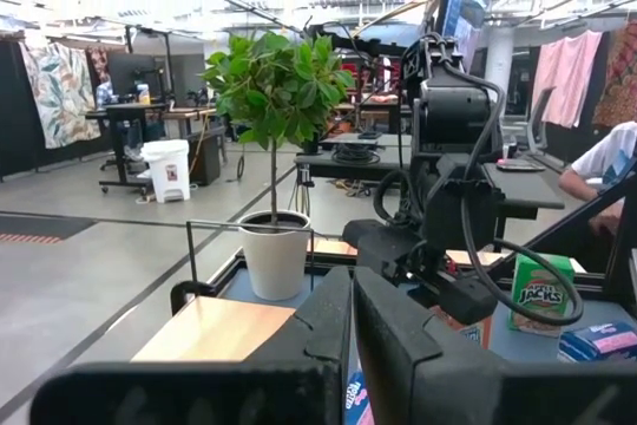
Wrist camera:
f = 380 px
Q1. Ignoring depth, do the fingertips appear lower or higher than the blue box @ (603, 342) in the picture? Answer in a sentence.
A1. In the picture, the fingertips appear higher than the blue box @ (603, 342).

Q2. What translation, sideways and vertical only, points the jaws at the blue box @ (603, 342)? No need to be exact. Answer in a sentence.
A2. The horizontal and vertical correction to target the blue box @ (603, 342) is 11 inches to the right and 8 inches down.

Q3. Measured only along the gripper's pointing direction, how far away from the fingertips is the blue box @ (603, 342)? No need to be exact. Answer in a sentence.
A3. Along the tool axis, the blue box @ (603, 342) sits beyond the tool tip by 9 inches.

